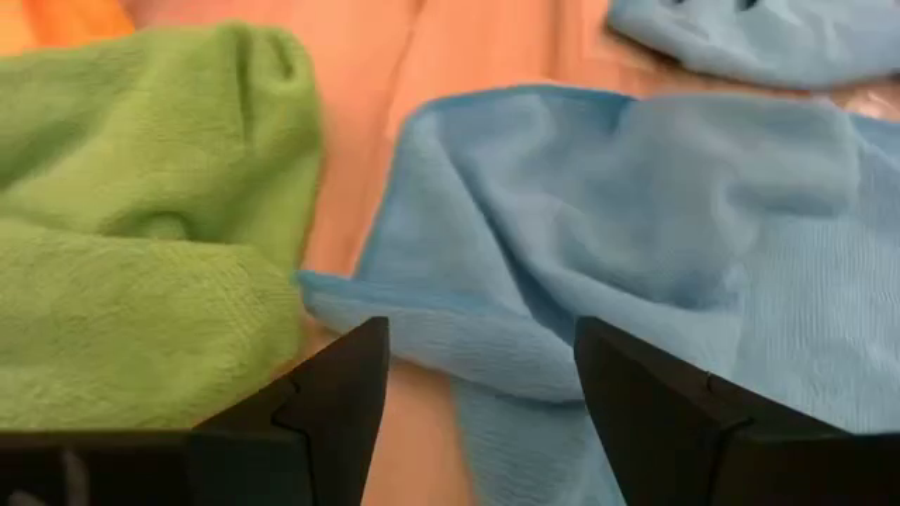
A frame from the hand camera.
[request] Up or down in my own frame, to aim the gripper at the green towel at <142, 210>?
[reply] Up.
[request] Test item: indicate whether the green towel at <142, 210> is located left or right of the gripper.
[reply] Left!
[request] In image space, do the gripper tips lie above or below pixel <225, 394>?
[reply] Above.
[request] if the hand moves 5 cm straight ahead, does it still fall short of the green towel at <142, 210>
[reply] No.
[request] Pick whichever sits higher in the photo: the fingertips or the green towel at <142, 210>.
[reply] The green towel at <142, 210>.
